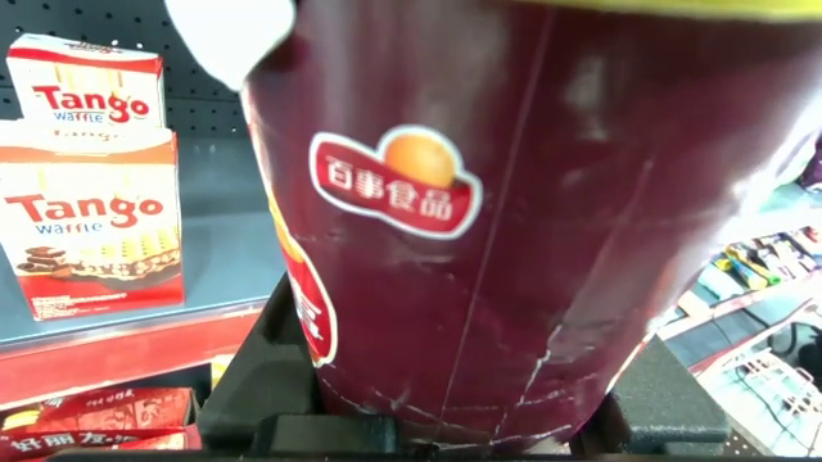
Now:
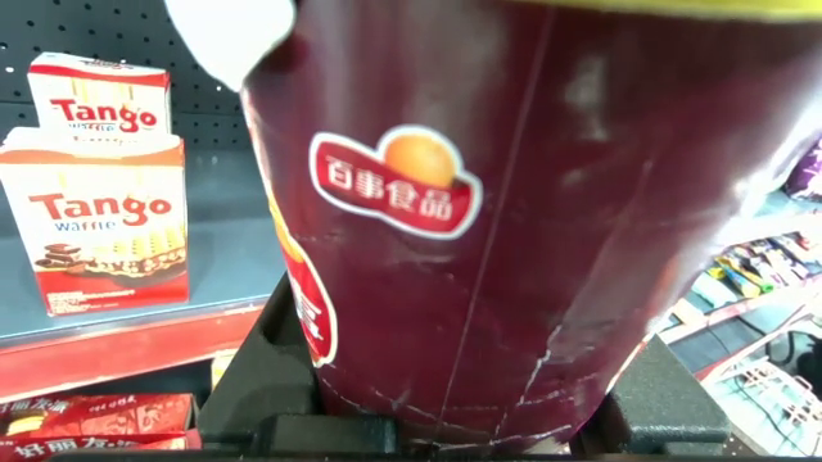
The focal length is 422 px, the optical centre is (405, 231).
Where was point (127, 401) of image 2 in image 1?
[125, 395]
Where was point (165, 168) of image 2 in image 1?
[155, 166]
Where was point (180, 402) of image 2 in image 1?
[179, 396]
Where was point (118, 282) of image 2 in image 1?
[108, 286]
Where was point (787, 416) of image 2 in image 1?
[787, 407]
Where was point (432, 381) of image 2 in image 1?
on the gripper
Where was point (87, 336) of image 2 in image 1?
[78, 342]
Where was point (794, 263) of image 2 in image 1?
[802, 255]
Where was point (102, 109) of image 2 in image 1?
[89, 97]
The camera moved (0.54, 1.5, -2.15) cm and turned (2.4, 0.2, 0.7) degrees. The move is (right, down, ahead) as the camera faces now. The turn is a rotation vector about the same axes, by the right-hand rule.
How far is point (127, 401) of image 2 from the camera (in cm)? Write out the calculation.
Match in image 1: (125, 395)
Lens distortion: small
Corrected for the turn = (125, 395) rotated by (-2.4, -0.2, -0.7) degrees = (120, 420)
Shift in y = 420 − 401 = 19 px
Pixels from centre = 420 − 231 = 189 px
Depth = (focal length × move down − pixels from centre × move ahead) ÷ shift = (422 × 1.5 − 189 × (-2.15)) ÷ 19 = (633 − (-406.35)) ÷ 19 = 1039.35 ÷ 19 = 54.7 cm
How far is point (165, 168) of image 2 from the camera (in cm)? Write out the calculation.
Match in image 1: (155, 166)
Lens distortion: small
Corrected for the turn = (155, 166) rotated by (-2.4, -0.2, -0.7) degrees = (154, 187)
Shift in y = 187 − 168 = 19 px
Pixels from centre = 187 − 231 = -44 px
Depth = (focal length × move down − pixels from centre × move ahead) ÷ shift = (422 × 1.5 − (-44) × (-2.15)) ÷ 19 = (633 − 94.6) ÷ 19 = 538.4 ÷ 19 = 28.3 cm
